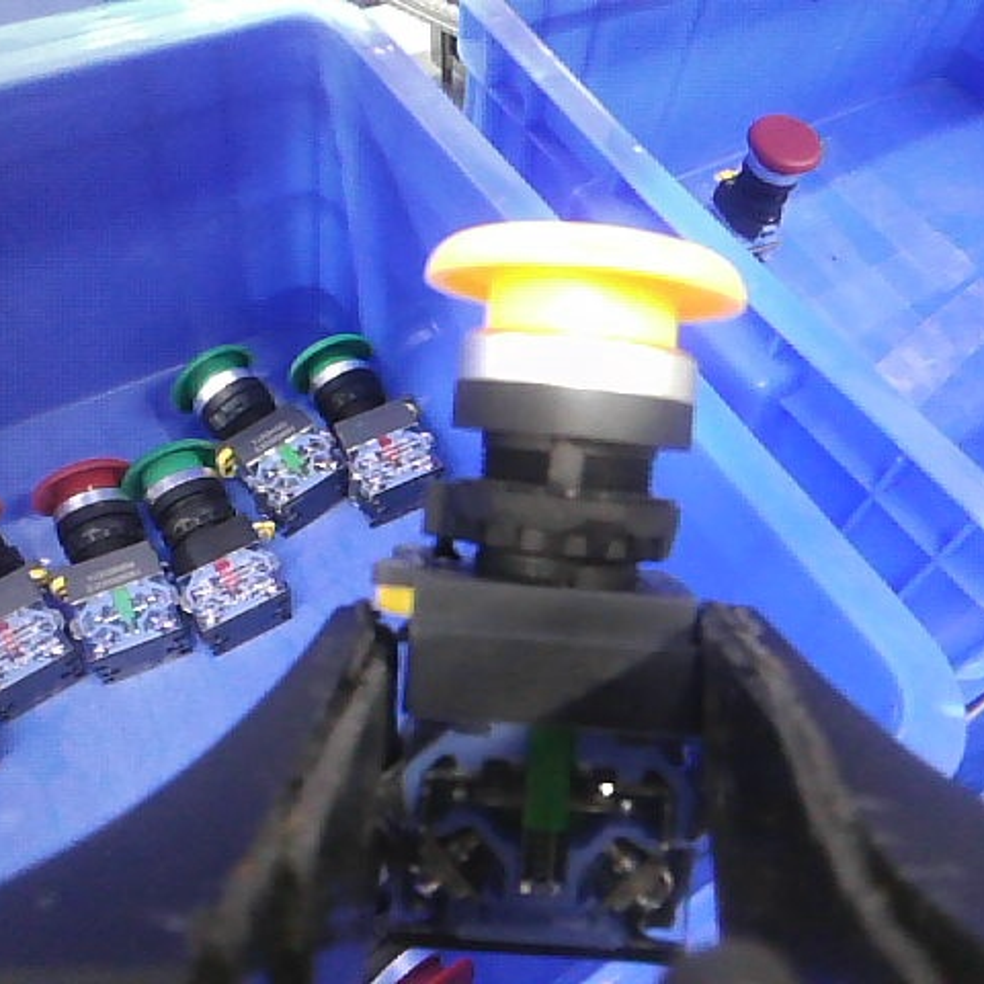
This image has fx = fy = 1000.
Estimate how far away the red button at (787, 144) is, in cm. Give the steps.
True span: about 3.4 cm
Edge pixels: (749, 144), (821, 144)
Span in pixels = 821 - 749 = 72 px
Distance from the camera = focal length * true span / span in pixels = 1000 * 3.4 / 72 = 47.2 cm
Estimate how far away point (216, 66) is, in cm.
35.1
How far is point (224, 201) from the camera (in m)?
0.398
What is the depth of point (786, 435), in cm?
33.2
